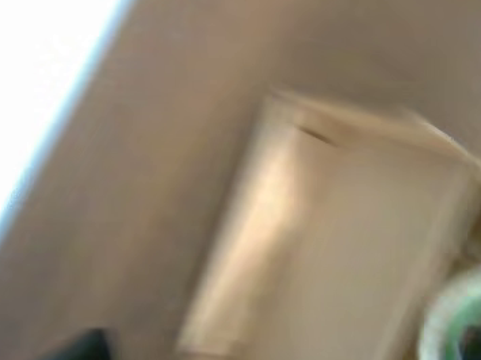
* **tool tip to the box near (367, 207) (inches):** 6
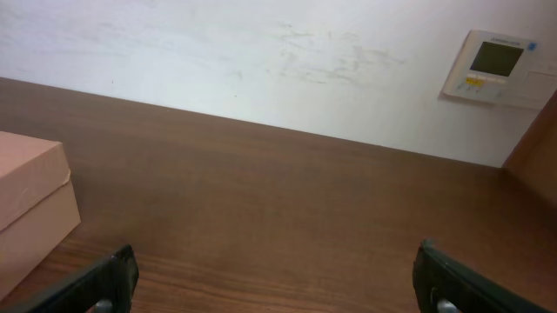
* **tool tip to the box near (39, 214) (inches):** 10
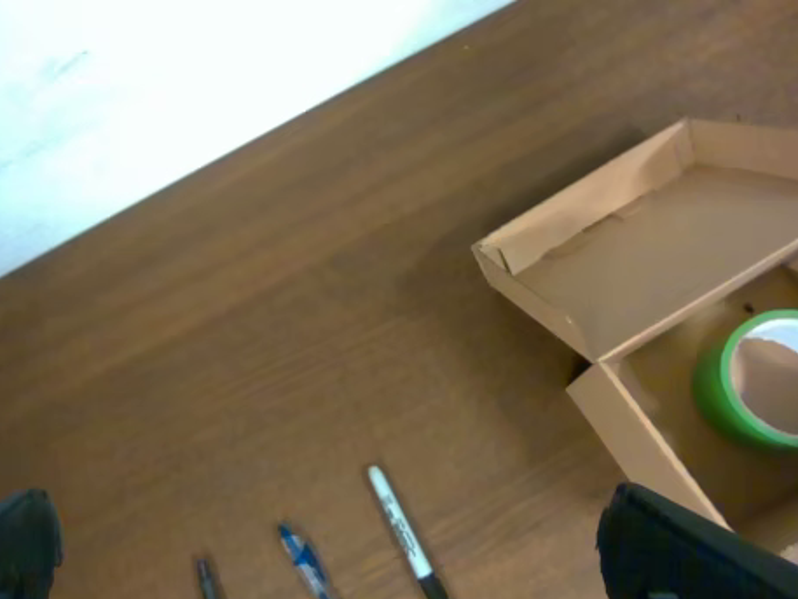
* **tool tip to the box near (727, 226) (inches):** 15
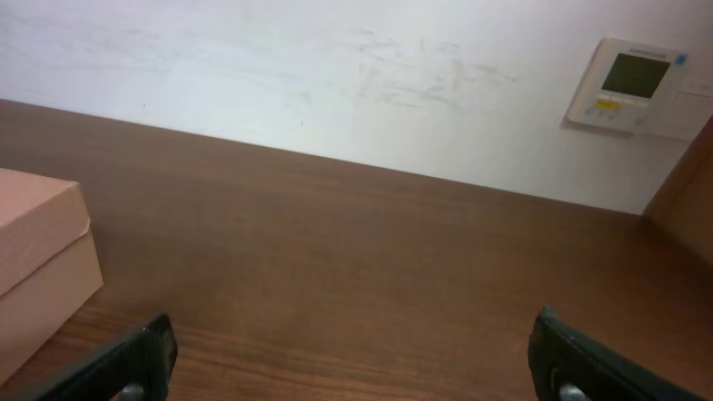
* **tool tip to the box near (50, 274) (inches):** 10
